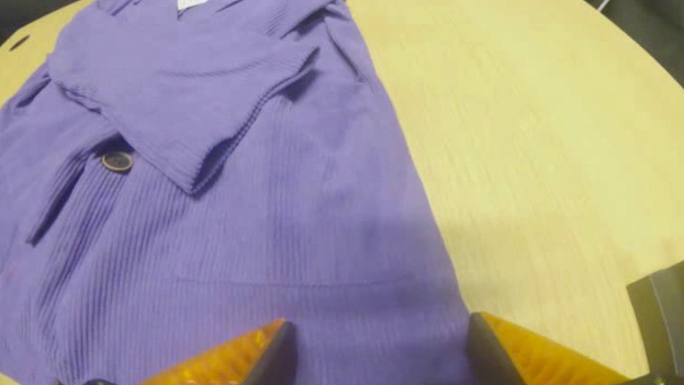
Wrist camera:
The camera is separated from the surface at (492, 193) by 17.5cm.
Between the surface at (583, 115) and the surface at (556, 340), the one more in the foreground is the surface at (556, 340).
The surface at (272, 290) is at a depth of 14.1cm.
From where the picture was taken, the surface at (87, 293) is about 12.6cm away.
